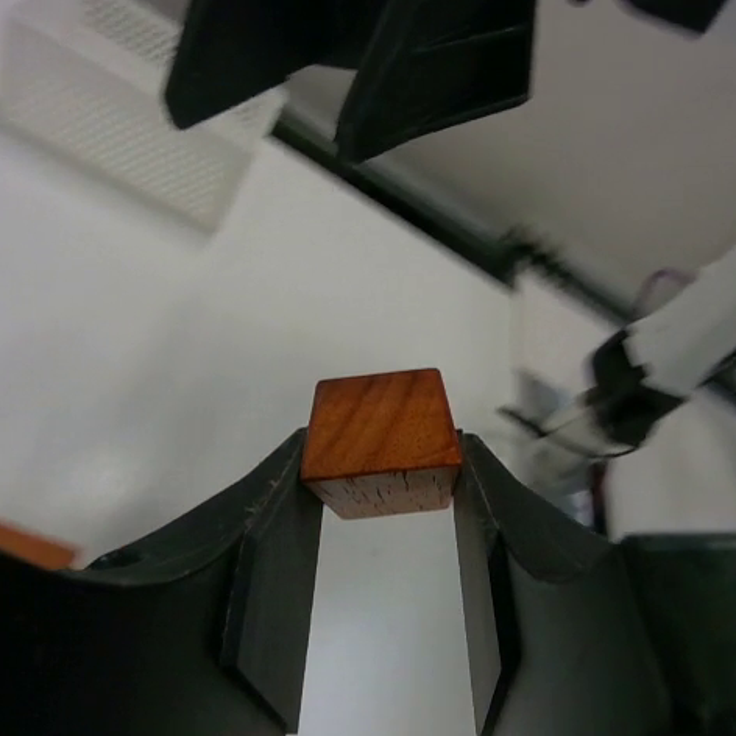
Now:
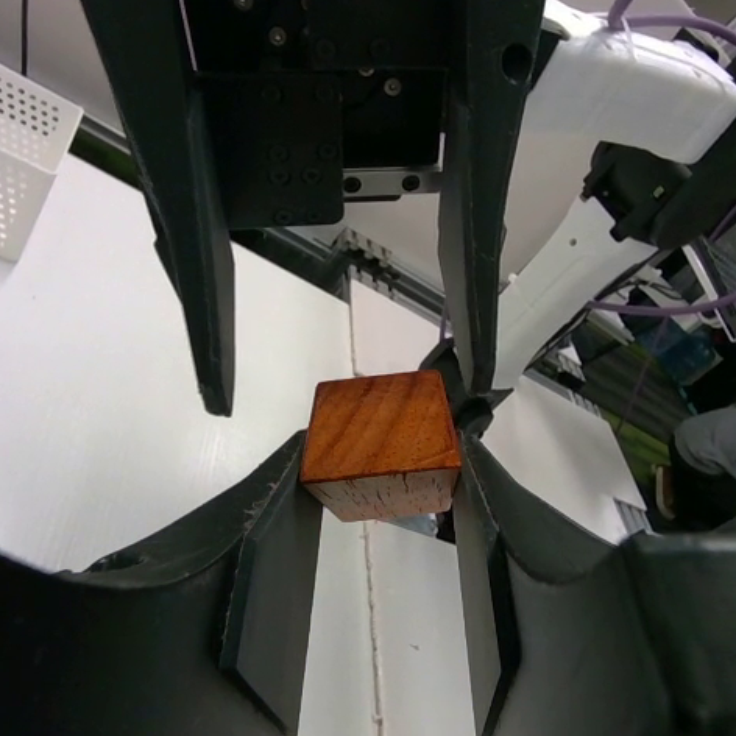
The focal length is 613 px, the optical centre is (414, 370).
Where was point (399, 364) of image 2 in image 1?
[563, 363]
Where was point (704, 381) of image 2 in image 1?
out of view
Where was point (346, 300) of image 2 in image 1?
[512, 293]
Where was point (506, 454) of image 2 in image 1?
[672, 472]
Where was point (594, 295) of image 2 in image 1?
out of view
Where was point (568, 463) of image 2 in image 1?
out of view
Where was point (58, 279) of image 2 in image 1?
[246, 252]
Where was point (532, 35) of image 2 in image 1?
moved
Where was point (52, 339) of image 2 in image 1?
[235, 306]
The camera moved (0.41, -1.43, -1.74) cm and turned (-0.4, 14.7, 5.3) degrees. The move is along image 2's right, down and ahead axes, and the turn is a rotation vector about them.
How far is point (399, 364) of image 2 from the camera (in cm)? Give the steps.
Same point in image 1: (563, 363)
Lens distortion: small
Without the rotation = (563, 363) rotated by (0.4, -14.7, -5.3) degrees = (402, 353)
Disparity in y = 353 - 364 = -11 px
Pixels from centre = 353 - 370 = -17 px
Depth = (focal length × move down - pixels from centre × move ahead) / disparity = (613 × (-1.43) - (-17) × (-1.74)) / (-11) = (-876.59 - 29.58) / (-11) = -906.17 / (-11) = 82.4 cm
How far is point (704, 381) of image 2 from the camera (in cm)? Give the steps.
Same point in image 1: out of view, so can't triangulate
Depth ≈ 377.5 cm
